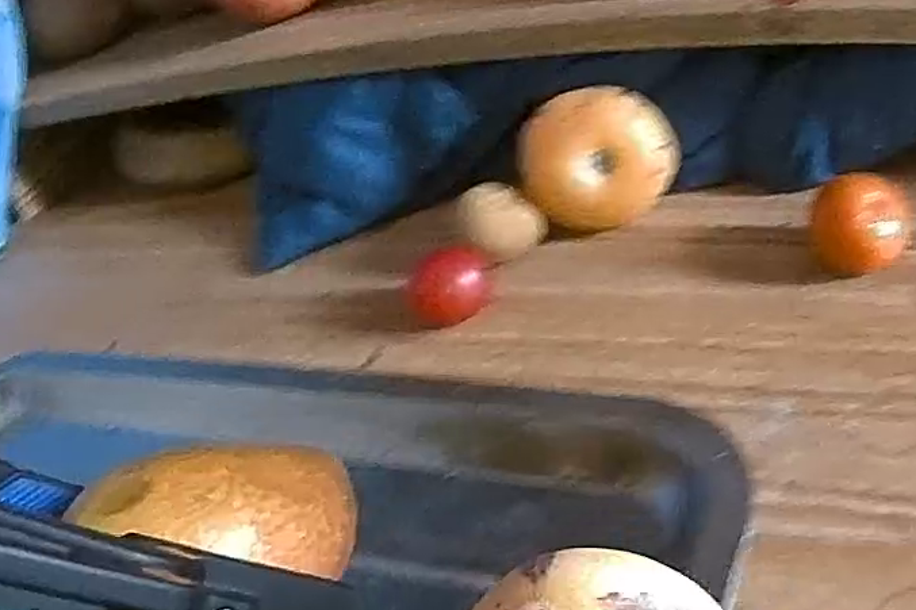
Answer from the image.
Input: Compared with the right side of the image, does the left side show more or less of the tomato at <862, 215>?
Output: less
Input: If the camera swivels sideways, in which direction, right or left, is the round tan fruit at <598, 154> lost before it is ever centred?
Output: left
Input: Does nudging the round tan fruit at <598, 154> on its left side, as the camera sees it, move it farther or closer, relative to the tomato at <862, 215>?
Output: closer
